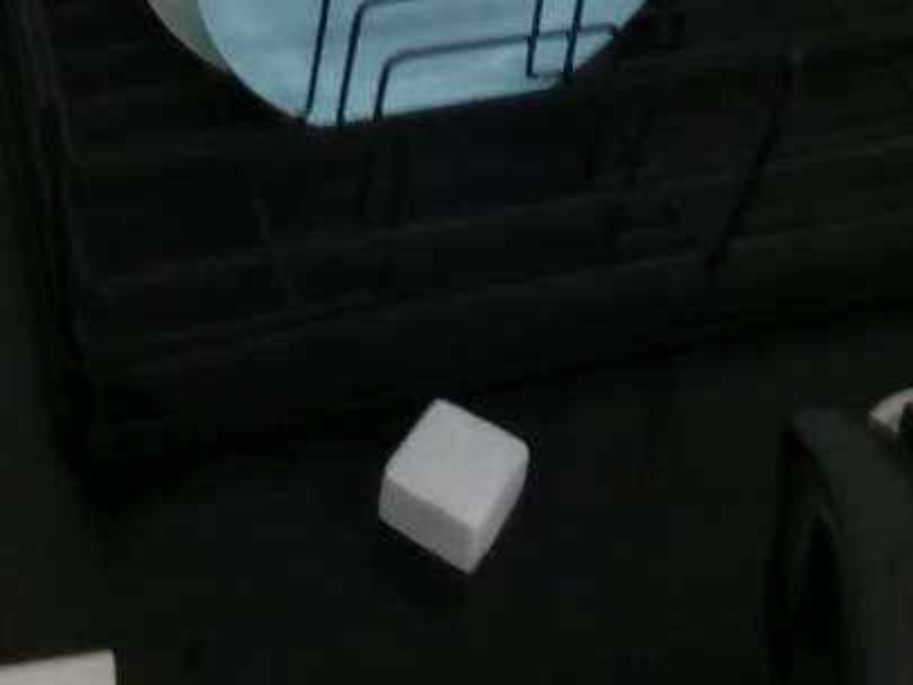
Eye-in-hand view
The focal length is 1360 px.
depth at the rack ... 57.9 cm.
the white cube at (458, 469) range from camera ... 43.0 cm.
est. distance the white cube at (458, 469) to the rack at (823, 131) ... 24.8 cm.
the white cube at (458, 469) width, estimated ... 4.2 cm.
